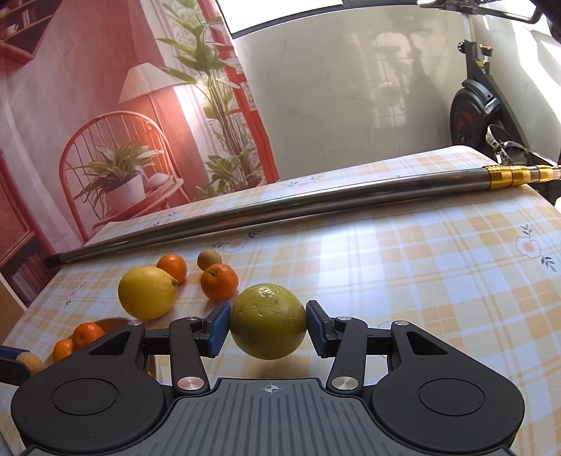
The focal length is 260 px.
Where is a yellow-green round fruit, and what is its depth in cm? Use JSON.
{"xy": [268, 321], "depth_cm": 12.0}
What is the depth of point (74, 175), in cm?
63.1
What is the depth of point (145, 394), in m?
0.05
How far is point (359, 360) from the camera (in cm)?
6.7
